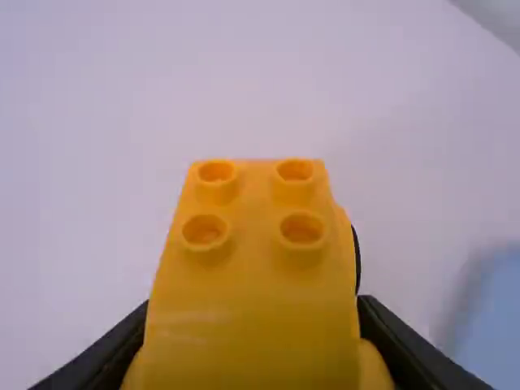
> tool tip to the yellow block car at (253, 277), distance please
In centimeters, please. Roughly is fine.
I estimate 4 cm.
